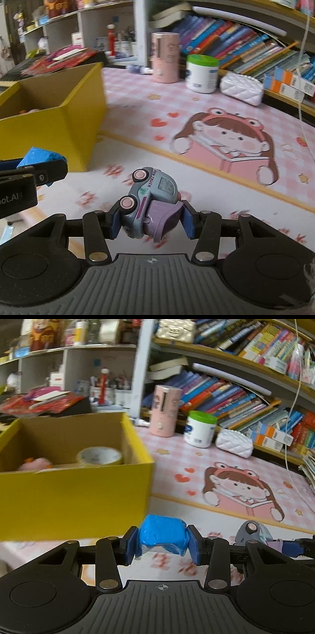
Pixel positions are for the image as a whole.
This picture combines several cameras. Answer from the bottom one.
farther object (pixel (x=139, y=398) | pixel (x=28, y=526))	Pixel (x=139, y=398).
spatial distance pixel (x=168, y=453) to pixel (x=149, y=568)	33.9 cm.
pixel (x=287, y=437) or pixel (x=17, y=554) farther away	Pixel (x=287, y=437).
